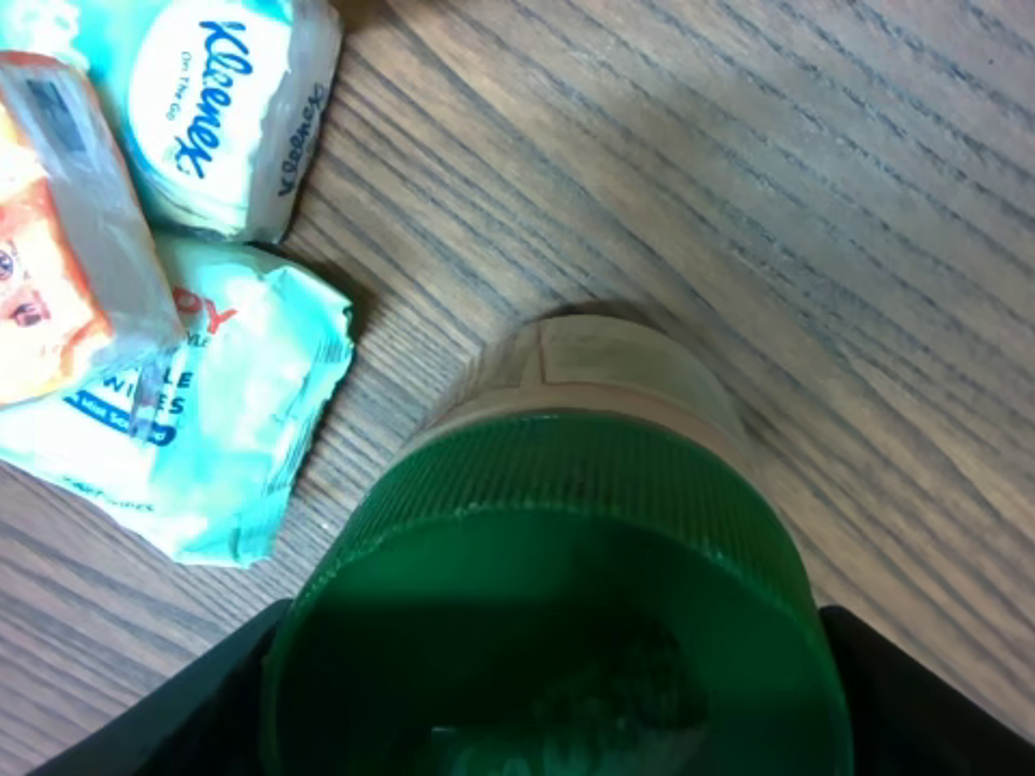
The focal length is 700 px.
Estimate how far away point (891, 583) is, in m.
0.17
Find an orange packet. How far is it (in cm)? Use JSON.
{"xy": [33, 292], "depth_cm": 11.0}
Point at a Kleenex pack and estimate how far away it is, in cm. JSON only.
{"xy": [210, 67], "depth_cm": 12.9}
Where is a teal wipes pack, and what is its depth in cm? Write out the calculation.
Location: (177, 440)
Endpoints: (98, 504), (241, 246)
Apparent size = √((241 - 98)² + (504 - 246)²) = 295 px
Physical size ≈ 6.3 cm
Distance from the camera = focal length × physical size / apparent size = 700 × 6.3 / 295 = 14.9 cm
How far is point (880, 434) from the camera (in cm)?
16.1
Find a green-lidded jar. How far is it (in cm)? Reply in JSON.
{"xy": [550, 624], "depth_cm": 7.4}
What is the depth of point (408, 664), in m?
0.08
